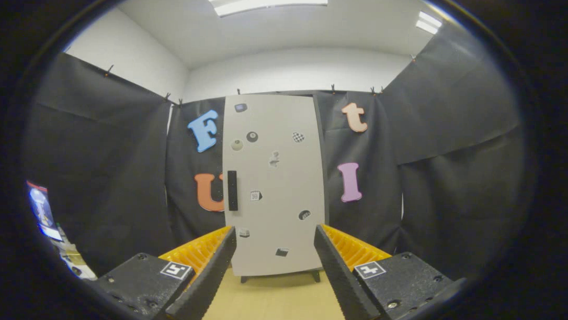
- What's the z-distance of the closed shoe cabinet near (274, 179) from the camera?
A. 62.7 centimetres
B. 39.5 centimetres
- A
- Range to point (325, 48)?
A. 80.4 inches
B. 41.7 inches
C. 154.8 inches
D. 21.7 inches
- A
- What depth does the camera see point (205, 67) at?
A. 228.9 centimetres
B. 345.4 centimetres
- A
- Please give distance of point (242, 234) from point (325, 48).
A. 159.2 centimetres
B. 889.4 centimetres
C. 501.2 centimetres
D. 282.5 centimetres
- D
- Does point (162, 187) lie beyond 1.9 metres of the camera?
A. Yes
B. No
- B
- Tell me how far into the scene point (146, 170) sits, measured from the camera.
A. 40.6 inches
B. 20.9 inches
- A
